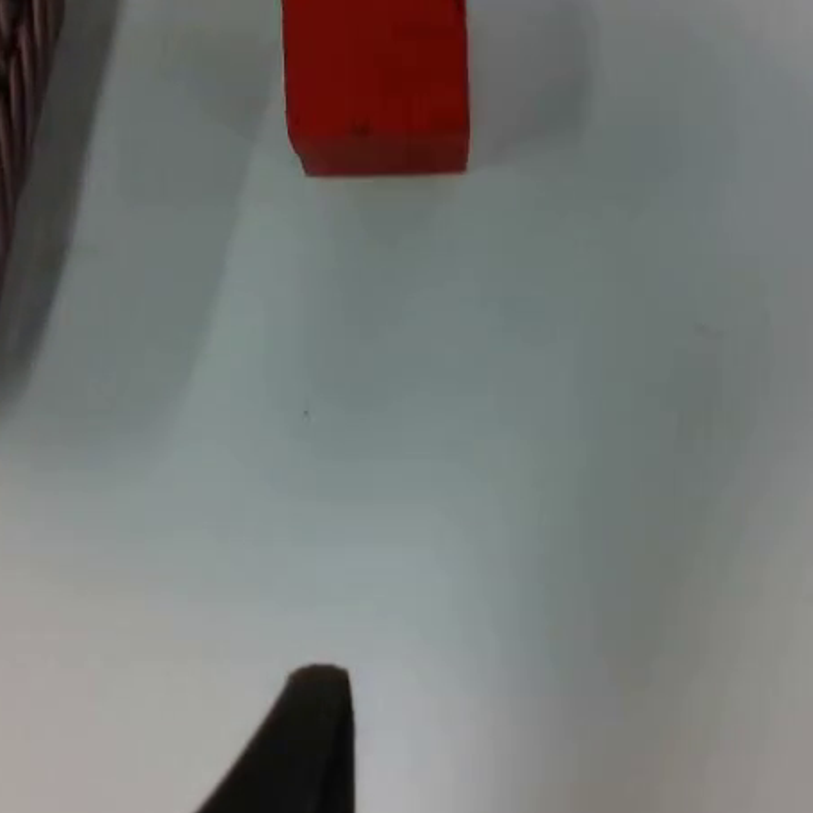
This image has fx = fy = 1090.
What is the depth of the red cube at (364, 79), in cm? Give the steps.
Actual span ≈ 4.7 cm
Edge pixels: (284, 79), (467, 79)
Span in the image = 467 − 284 = 183 px
Distance = focal length × actual span / span in the image = 1090 × 4.7 / 183 = 28.0 cm
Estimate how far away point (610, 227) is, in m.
0.33
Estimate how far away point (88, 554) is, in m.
0.33
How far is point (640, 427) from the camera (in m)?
0.33
